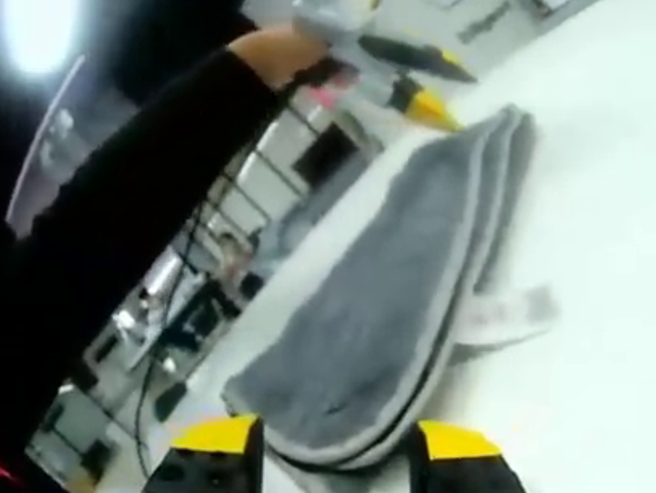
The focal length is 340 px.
Weighing the white label at (519, 313) against the towel at (410, 284) for camera distance, the nearer is the white label.
Of the spot at pixel (202, 461) and the spot at pixel (368, 382), the more remote from the camera is the spot at pixel (368, 382).
The distance of the spot at pixel (79, 89) from the towel at (410, 284) is about 36 in.
Between the spot at pixel (308, 216) and the spot at pixel (494, 334), the one closer to the camera is the spot at pixel (494, 334).
Looking at the spot at pixel (79, 89) and the spot at pixel (229, 432), the one further back is the spot at pixel (79, 89).
The spot at pixel (545, 392) has a depth from the camera of 4 in.
